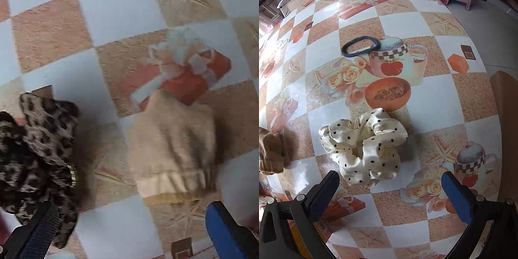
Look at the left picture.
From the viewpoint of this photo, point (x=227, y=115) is 7.4 inches away.
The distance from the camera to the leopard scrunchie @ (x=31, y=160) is 6.0 inches.
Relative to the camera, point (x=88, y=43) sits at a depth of 7.2 inches.
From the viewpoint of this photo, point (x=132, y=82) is 7.2 inches away.
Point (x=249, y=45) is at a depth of 7.6 inches.
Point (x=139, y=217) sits 7.1 inches from the camera.
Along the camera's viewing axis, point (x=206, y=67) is 7.4 inches out.
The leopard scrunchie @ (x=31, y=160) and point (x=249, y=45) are 8.9 inches apart.
